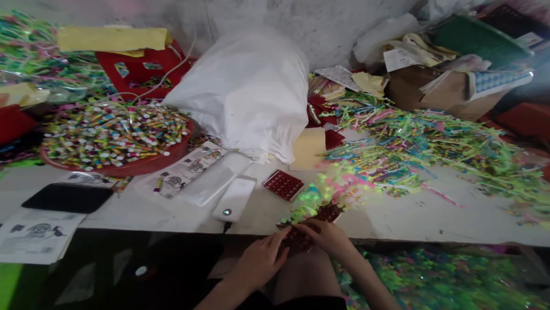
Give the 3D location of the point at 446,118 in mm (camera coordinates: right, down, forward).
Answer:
(743, -211, 696)

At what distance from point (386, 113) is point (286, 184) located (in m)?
0.656

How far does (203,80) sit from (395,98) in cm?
93.3

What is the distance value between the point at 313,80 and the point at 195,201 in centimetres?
106.7

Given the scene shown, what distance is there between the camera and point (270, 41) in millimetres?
570

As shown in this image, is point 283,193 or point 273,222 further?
point 283,193

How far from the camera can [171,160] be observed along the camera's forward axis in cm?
57.2

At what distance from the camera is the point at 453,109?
0.735 meters

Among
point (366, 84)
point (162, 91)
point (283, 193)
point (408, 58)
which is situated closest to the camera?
point (283, 193)

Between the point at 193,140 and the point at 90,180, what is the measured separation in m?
0.310

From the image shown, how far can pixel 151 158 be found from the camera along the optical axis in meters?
0.454

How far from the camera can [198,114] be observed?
2.015ft

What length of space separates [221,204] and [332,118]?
2.300 ft

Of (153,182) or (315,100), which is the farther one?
(315,100)

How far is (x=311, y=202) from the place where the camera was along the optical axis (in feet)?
1.128

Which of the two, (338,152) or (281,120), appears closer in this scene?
(281,120)

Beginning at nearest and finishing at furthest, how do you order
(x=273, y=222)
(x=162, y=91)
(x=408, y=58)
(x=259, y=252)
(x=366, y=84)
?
(x=259, y=252) < (x=273, y=222) < (x=408, y=58) < (x=162, y=91) < (x=366, y=84)

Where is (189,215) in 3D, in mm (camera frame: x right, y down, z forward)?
(-216, 202, 460)

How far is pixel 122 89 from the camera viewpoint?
2.370 ft

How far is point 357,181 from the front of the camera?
1.265 ft

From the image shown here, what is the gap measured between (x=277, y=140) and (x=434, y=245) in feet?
3.480

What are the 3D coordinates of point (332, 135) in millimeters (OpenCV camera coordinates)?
(260, -115, 757)

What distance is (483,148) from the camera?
644mm
